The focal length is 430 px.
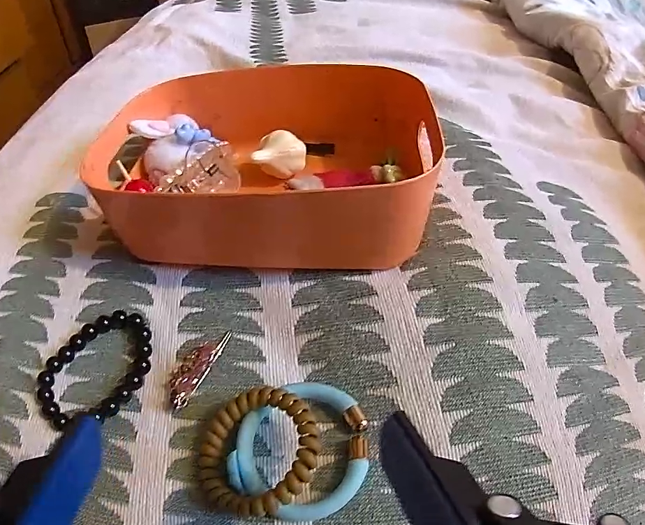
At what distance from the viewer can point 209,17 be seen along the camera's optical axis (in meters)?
0.574

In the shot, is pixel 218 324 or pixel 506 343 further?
pixel 218 324

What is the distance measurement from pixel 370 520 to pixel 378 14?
2.219ft

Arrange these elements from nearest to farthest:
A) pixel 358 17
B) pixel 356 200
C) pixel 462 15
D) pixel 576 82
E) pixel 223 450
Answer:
pixel 223 450
pixel 356 200
pixel 576 82
pixel 358 17
pixel 462 15

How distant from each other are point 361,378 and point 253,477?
69mm

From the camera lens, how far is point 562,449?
0.169m

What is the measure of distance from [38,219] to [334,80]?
240 millimetres

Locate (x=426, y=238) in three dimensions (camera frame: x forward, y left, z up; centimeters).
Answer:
(25.0, -6.2, 1.5)

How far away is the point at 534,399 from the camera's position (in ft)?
0.609

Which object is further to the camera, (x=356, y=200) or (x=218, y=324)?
(x=218, y=324)

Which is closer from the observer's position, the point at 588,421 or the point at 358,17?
the point at 588,421

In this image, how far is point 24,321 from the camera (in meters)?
0.212

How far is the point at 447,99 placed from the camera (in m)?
0.374

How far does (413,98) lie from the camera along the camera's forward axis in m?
0.271

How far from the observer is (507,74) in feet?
1.464

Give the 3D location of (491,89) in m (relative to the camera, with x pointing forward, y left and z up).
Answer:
(0.416, -0.188, 0.185)

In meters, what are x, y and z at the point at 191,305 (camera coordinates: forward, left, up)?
(0.234, 0.073, -0.024)

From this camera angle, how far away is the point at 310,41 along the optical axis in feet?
1.665

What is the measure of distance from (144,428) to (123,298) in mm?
83

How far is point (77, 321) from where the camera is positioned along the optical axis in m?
0.218

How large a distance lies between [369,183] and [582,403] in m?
0.184

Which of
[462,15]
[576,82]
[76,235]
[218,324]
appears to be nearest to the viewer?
[218,324]

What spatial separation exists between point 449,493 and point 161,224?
0.187 m
